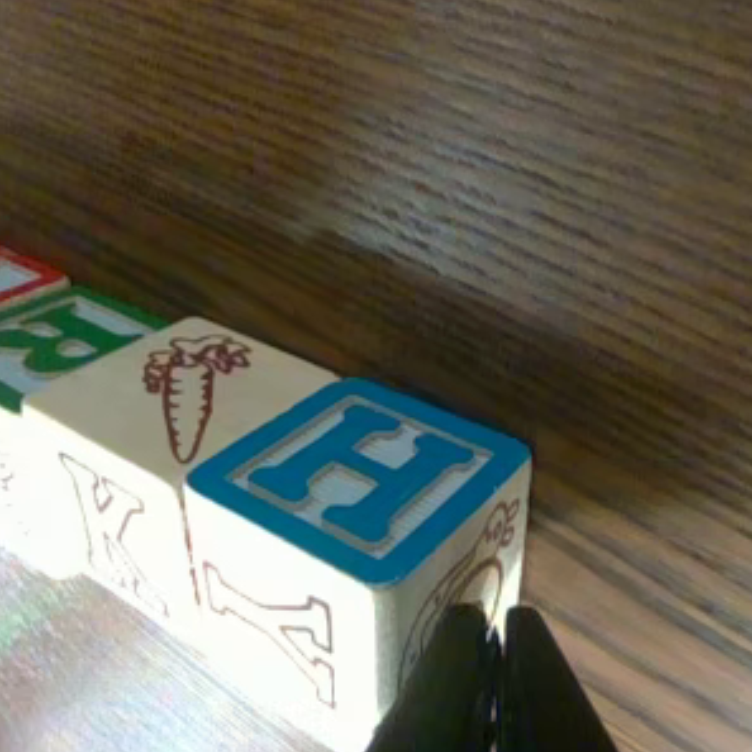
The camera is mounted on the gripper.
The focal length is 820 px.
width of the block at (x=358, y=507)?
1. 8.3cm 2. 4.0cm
2
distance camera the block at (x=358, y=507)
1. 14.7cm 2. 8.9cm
2
